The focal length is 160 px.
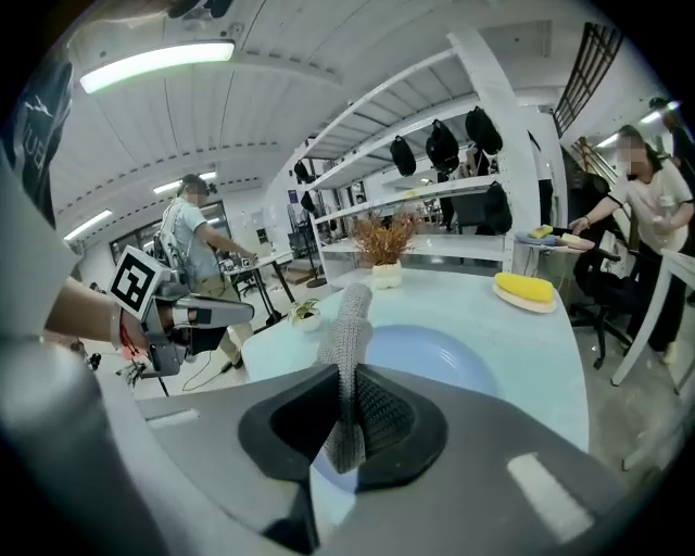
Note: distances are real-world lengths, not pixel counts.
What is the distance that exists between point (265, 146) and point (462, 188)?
3.550 m

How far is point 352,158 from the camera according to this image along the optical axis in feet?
3.938

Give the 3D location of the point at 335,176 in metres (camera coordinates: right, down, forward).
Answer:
(-0.120, -1.102, 1.539)

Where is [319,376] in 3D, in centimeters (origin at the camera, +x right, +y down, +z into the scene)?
(-1.5, 5.4, 8.6)

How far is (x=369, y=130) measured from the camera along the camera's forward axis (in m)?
1.383

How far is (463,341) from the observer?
248 millimetres

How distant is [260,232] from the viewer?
12.951 ft

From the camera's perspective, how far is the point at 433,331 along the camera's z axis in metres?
0.249

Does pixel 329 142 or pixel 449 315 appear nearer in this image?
pixel 449 315

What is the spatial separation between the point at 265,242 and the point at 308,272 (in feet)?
6.404

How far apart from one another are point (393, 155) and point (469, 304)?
103.5 cm

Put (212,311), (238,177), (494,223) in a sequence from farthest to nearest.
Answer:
(238,177)
(494,223)
(212,311)

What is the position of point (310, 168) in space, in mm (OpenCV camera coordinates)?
(-1299, -4023, 5093)

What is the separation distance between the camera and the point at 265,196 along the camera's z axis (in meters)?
4.050

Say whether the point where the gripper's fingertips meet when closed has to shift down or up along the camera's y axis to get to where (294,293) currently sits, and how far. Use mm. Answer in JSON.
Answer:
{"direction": "down", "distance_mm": 145}

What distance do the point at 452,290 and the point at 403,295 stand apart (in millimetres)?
142

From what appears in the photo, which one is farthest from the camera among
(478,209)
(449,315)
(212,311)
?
(478,209)

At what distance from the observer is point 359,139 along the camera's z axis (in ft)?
5.104

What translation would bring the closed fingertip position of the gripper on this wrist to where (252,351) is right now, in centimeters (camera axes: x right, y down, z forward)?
(-22.3, 11.8, 24.4)

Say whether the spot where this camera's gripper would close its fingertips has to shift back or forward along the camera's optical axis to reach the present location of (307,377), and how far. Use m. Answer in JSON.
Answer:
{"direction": "back", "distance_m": 0.024}

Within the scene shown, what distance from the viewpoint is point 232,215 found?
3.582 metres

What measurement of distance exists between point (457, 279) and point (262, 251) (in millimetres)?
4471

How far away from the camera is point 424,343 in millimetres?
254

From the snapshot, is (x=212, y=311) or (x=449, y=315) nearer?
(x=212, y=311)

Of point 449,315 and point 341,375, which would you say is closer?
point 341,375

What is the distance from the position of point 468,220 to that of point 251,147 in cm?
372.3

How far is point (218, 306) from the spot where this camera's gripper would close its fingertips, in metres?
0.172
